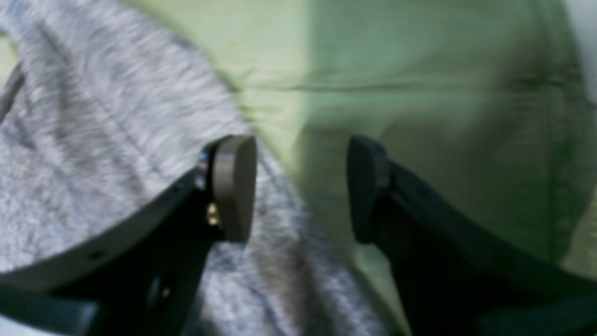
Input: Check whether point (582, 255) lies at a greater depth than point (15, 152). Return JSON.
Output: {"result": false}
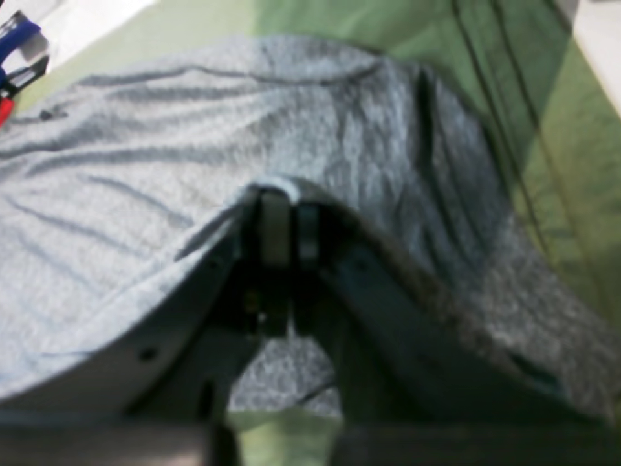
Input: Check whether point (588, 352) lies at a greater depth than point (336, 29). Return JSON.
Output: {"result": false}
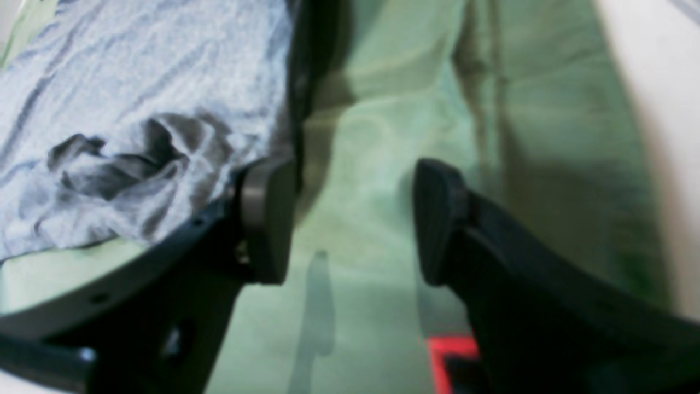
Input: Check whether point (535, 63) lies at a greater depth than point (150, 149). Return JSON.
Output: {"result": false}
